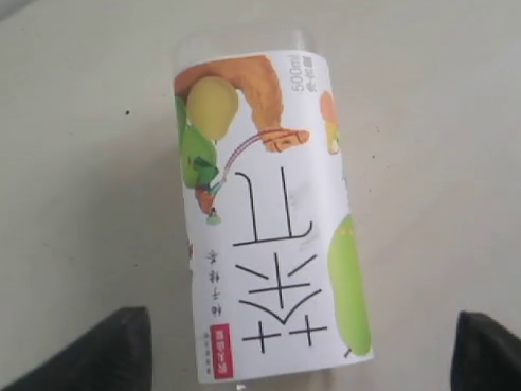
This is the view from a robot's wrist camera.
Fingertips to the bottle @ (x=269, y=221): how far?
roughly 6.1 cm

